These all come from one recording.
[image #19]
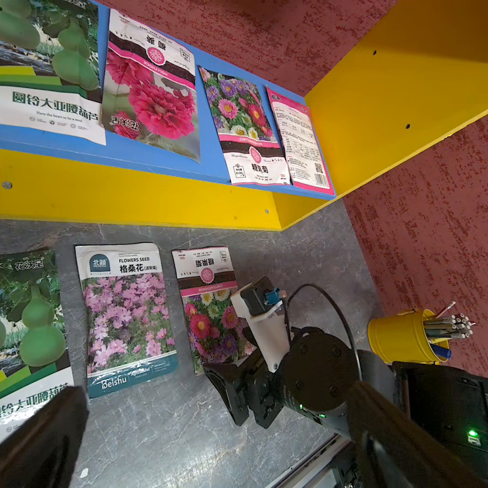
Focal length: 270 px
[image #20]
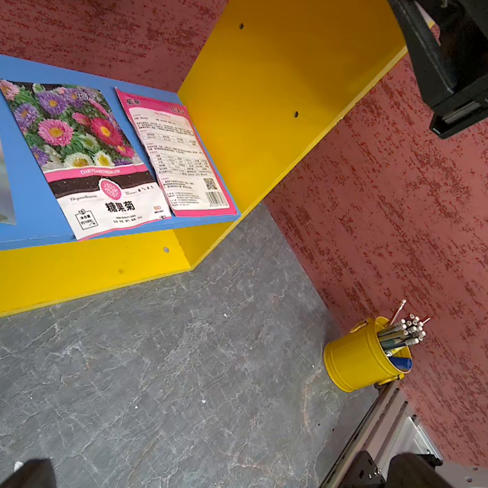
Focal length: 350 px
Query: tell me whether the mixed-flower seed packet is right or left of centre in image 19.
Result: Left
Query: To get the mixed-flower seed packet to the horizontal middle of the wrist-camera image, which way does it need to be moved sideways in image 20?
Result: Right
